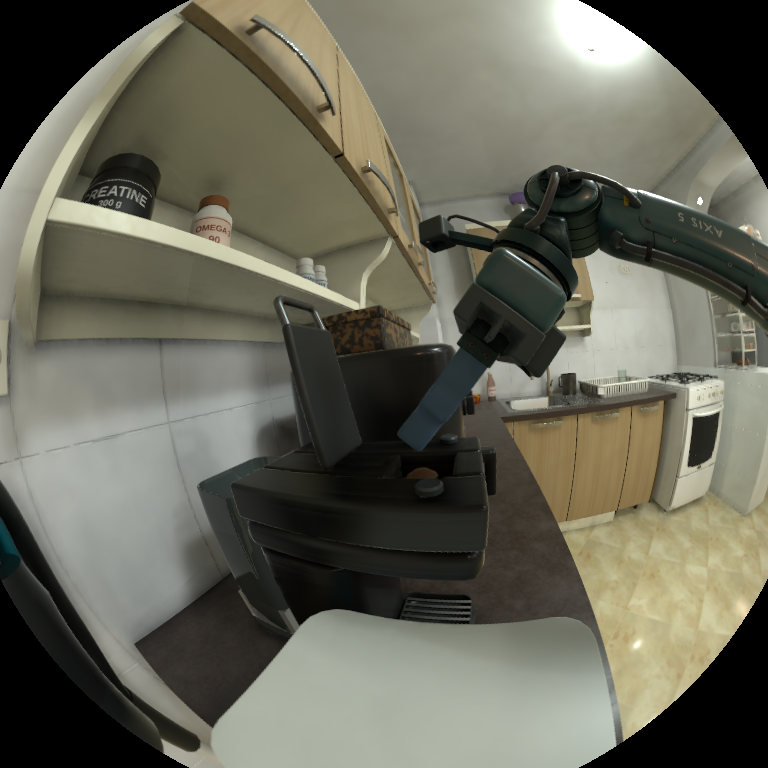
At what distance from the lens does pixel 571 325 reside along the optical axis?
63.68 inches

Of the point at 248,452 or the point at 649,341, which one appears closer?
the point at 248,452

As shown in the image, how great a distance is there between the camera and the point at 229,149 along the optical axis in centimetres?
20.3

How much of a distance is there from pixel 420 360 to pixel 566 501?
160.0 centimetres

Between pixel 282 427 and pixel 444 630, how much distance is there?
21.03 inches

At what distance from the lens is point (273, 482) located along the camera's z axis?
0.591 feet

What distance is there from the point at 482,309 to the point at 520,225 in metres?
0.07

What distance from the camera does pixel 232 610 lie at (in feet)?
0.79

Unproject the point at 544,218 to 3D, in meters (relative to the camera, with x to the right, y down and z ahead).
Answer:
(0.099, -0.102, 0.115)

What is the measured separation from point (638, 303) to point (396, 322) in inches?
95.54

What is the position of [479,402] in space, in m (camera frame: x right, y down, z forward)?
(0.695, 0.135, 1.799)

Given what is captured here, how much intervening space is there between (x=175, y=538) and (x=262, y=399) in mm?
331

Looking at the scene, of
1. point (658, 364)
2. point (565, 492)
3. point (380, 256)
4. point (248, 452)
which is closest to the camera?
point (248, 452)

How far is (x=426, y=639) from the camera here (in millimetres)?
99

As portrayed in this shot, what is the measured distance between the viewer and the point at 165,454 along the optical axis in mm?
280

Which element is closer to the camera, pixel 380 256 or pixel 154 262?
pixel 154 262

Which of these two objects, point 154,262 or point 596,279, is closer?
point 154,262

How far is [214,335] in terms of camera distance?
15.08 inches

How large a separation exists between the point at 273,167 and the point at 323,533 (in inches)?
18.19

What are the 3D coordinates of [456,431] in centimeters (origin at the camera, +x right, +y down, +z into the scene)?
(10.5, 6.9, 36.3)

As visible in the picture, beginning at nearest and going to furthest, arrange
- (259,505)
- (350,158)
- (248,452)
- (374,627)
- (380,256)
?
(374,627) < (259,505) < (350,158) < (248,452) < (380,256)

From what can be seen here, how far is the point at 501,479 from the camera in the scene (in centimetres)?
62.4

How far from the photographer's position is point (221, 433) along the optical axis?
394 mm
